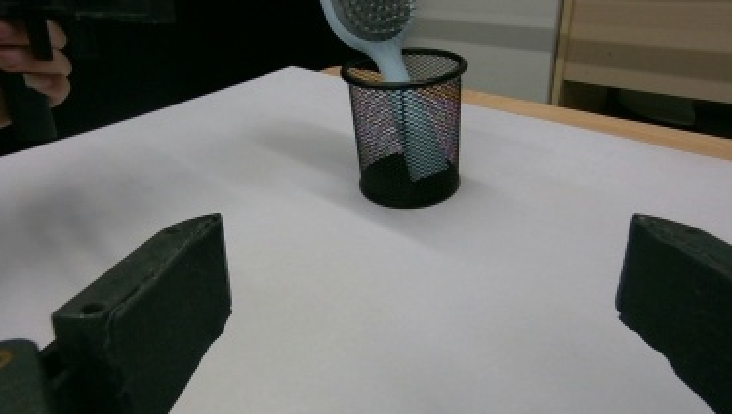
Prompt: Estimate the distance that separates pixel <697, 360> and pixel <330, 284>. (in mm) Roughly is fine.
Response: 207 millimeters

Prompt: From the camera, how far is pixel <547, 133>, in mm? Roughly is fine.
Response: 407 millimeters

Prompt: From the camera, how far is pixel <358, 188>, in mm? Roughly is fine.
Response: 356 millimeters

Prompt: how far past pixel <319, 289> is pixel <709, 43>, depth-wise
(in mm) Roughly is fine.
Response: 843 millimeters

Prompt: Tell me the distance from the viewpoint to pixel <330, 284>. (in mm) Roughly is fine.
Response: 262 millimeters

